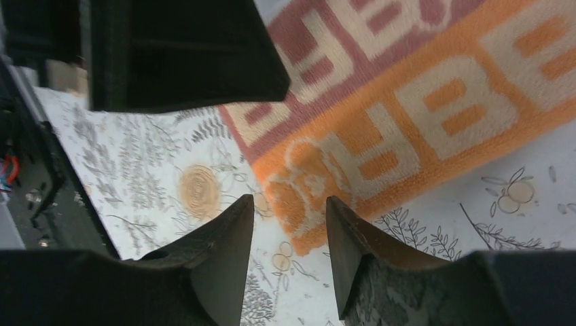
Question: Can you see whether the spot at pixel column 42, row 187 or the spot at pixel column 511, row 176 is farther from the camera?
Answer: the spot at pixel column 42, row 187

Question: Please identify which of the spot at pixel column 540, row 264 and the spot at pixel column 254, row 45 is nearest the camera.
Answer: the spot at pixel column 540, row 264

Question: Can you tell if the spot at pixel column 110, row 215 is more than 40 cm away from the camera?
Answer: no

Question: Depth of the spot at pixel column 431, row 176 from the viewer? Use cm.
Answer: 13.6 cm

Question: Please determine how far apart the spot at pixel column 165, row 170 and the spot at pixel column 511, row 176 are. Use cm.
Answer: 22.4 cm

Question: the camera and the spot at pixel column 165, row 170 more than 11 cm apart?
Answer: yes

